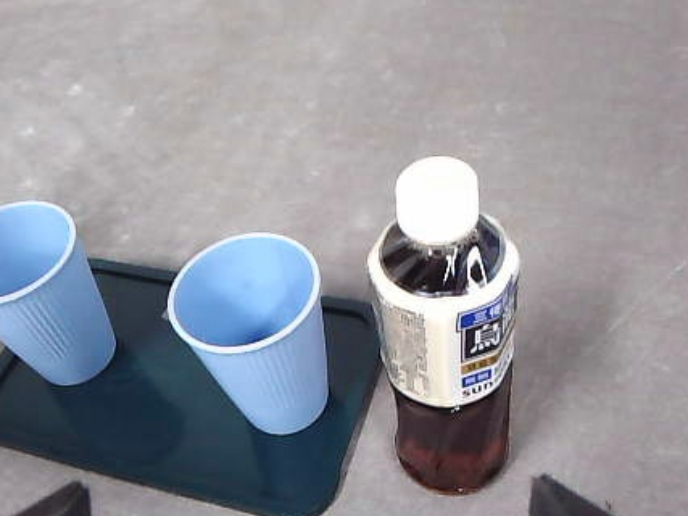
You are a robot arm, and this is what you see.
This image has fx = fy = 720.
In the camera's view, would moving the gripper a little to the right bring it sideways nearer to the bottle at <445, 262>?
yes
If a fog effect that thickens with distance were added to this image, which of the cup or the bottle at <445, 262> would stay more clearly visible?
the bottle
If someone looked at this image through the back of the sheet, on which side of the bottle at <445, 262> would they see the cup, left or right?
right
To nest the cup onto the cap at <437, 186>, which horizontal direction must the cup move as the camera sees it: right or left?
right
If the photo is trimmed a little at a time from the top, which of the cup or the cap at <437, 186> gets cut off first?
the cap
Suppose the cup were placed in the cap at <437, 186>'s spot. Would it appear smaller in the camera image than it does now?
no
